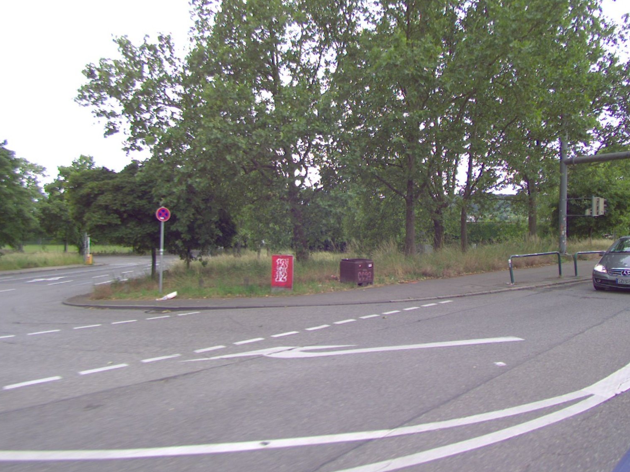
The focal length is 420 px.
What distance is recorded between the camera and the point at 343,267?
12711 millimetres

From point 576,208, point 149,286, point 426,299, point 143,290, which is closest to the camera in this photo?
point 426,299

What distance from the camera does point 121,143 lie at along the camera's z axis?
16.2 m

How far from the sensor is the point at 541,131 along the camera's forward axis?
20.1 metres

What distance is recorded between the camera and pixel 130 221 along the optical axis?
1609 cm

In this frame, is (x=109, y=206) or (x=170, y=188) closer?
(x=170, y=188)

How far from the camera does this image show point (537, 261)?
19.2m

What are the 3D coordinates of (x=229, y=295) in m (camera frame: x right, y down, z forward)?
(-2.36, 1.60, 11.57)

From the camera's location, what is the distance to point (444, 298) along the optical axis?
10.5 metres

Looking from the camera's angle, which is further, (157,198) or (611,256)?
(157,198)

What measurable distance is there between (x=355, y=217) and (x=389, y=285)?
4824cm

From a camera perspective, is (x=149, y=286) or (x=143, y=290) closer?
(x=143, y=290)

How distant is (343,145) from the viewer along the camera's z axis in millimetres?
12921

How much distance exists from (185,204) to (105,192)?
3.87 m

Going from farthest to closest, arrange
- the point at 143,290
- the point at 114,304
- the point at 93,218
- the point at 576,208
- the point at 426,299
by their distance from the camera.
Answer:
1. the point at 576,208
2. the point at 93,218
3. the point at 143,290
4. the point at 114,304
5. the point at 426,299

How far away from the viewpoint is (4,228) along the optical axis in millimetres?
35283

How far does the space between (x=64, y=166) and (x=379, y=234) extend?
41822 mm

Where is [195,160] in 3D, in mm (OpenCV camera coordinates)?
(-4300, -2598, 14921)

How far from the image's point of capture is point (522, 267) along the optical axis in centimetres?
1763

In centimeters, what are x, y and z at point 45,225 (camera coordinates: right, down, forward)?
(-3255, -126, 5057)

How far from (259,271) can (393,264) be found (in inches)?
189

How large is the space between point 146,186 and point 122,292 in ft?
13.6

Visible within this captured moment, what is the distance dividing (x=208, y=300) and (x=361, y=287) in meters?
4.31
